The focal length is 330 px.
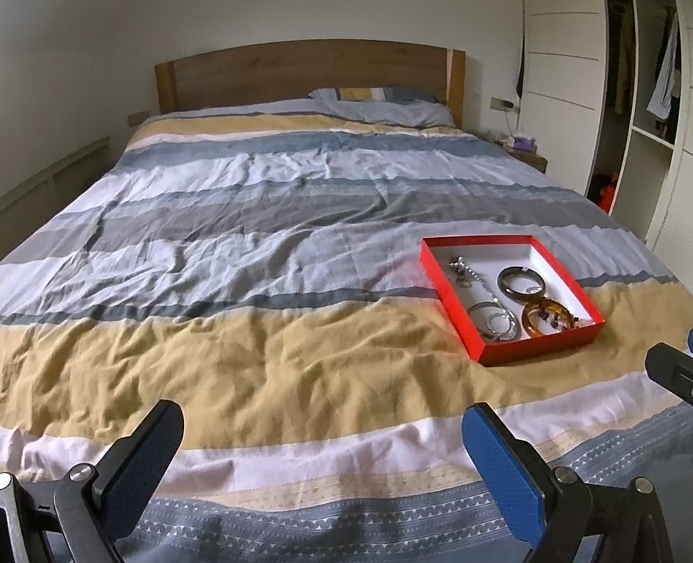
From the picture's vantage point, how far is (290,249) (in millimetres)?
485

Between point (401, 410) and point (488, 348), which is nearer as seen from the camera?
point (401, 410)

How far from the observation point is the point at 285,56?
1.535 metres

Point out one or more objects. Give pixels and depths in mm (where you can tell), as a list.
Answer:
- bed (263, 244): 496 mm
- closet (646, 79)

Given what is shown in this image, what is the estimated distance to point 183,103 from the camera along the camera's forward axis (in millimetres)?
1585

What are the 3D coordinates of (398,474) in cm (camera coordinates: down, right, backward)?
(14.3, 4.1, -21.2)

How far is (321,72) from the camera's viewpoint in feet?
5.298

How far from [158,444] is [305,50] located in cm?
201.2

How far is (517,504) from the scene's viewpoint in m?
0.062

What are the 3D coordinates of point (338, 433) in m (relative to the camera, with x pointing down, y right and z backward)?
(0.123, -0.005, -0.246)

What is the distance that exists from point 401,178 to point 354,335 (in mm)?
557

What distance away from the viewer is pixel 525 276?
0.448 meters

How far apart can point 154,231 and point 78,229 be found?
26.5 centimetres

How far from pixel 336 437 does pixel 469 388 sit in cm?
13.8

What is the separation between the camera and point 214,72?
1.521m

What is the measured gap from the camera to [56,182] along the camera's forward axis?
46.28 inches

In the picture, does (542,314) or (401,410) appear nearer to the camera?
(401,410)
